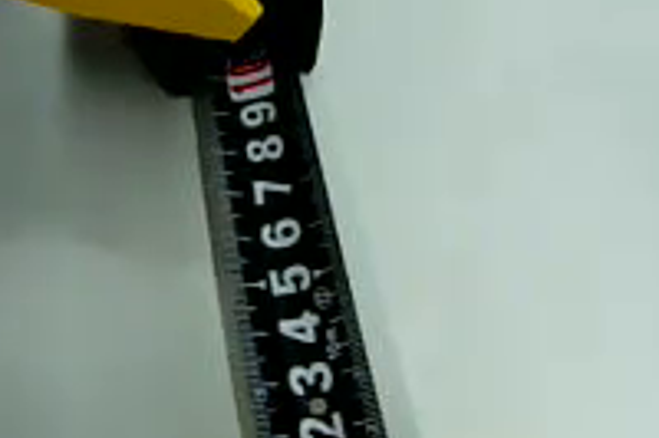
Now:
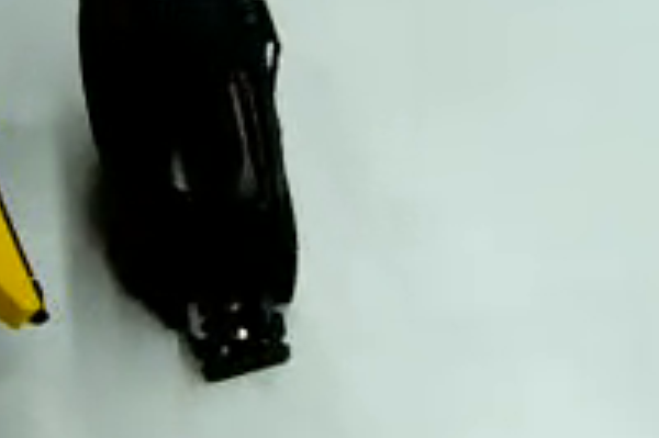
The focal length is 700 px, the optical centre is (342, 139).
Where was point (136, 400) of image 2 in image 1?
[117, 189]
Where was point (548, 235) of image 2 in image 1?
[613, 32]
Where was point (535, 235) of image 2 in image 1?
[598, 29]
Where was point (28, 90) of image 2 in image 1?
out of view
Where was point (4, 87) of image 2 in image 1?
out of view
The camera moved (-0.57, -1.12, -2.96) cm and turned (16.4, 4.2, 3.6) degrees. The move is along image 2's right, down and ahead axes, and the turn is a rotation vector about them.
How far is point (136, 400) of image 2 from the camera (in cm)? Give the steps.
Match in image 1: (117, 189)
Lens distortion: too large to triangulate
Estimated depth ~ 17.0 cm
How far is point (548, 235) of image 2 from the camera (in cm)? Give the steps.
Match in image 1: (613, 32)
Lens distortion: too large to triangulate
Estimated depth ~ 20.1 cm
